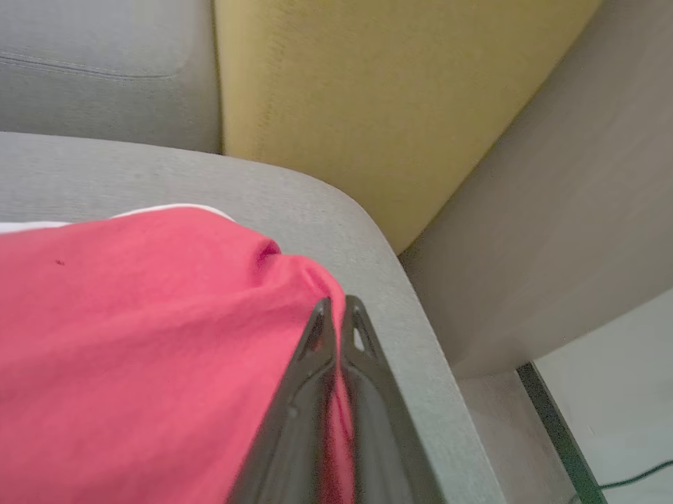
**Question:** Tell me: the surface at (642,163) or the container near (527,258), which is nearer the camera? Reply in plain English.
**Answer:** I can't spot any container.

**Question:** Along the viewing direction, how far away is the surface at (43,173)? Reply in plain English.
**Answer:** The z-distance from the camera to the surface at (43,173) is 20.8 centimetres.

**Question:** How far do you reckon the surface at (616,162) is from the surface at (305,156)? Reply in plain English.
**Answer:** Going straight from the surface at (616,162) to the surface at (305,156) covers 30.3 centimetres.

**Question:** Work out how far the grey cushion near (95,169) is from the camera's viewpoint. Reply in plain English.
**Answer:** The range from the camera to the grey cushion near (95,169) is 22.9 centimetres.

